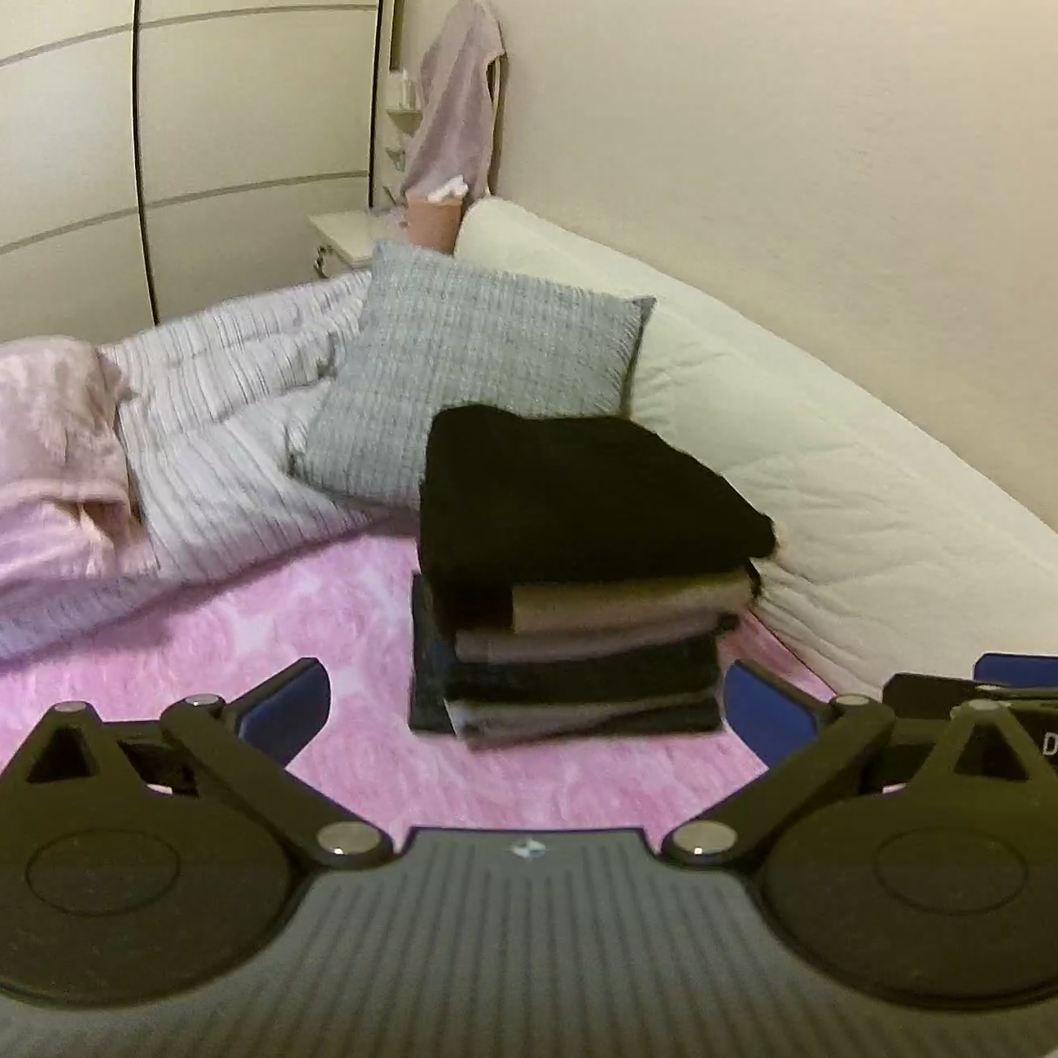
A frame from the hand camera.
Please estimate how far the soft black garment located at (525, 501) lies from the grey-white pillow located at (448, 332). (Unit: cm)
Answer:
35.6
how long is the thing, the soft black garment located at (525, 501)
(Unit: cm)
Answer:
28.5
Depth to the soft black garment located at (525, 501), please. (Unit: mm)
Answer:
488
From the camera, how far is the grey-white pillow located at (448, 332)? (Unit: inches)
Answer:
29.3
